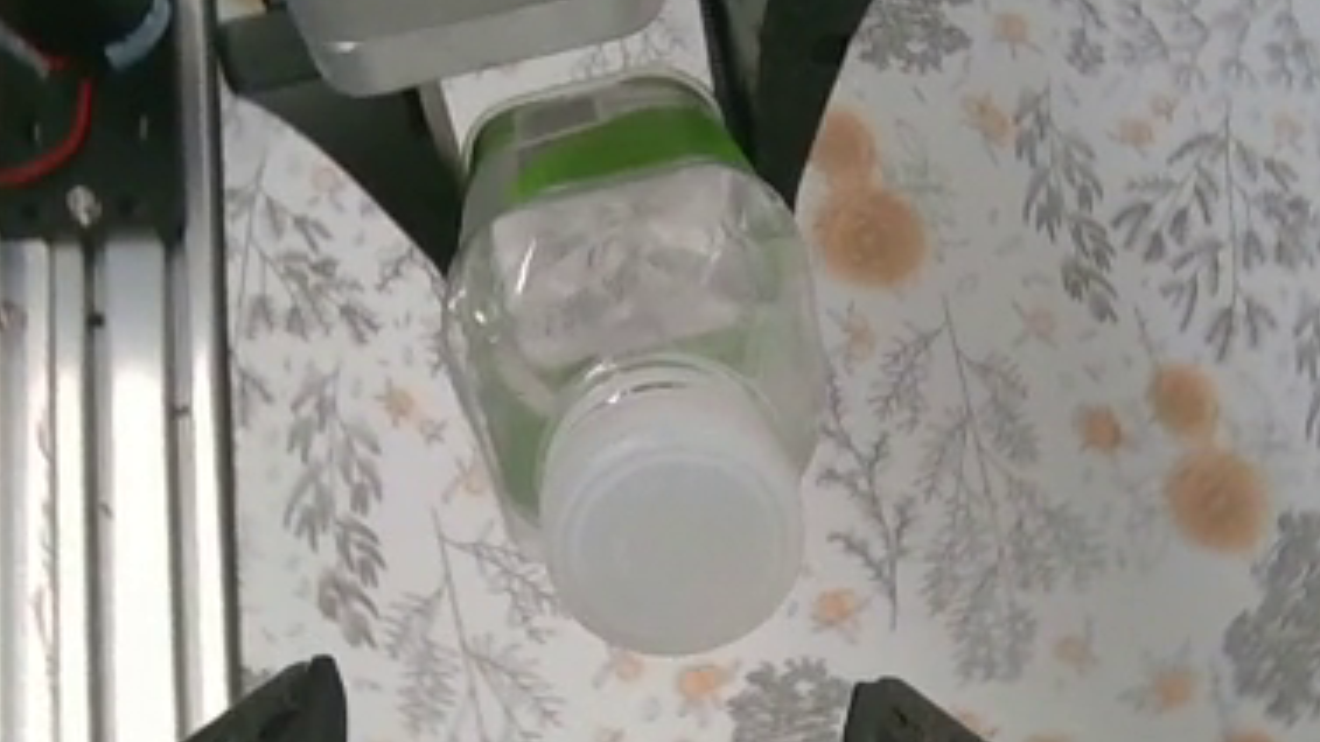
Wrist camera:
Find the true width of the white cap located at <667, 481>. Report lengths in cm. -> approx. 3.2 centimetres
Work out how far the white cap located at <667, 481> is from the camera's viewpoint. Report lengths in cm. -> approx. 16.7 centimetres
